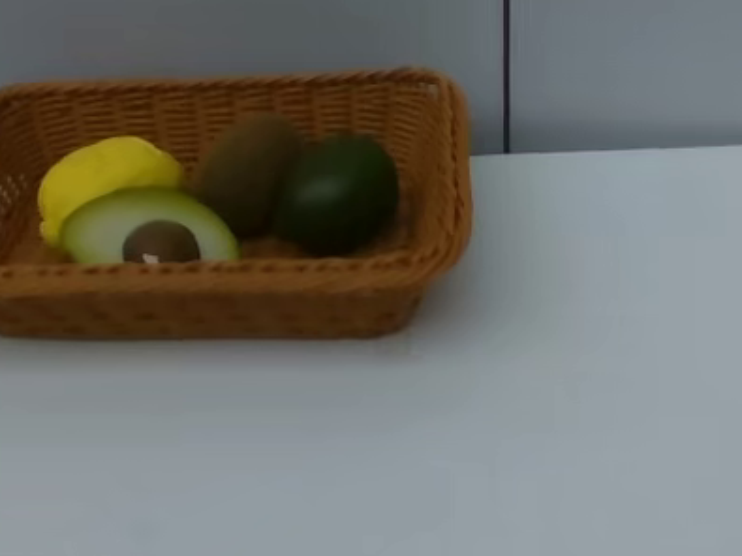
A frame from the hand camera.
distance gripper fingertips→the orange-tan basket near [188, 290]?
About 410 mm straight-line.
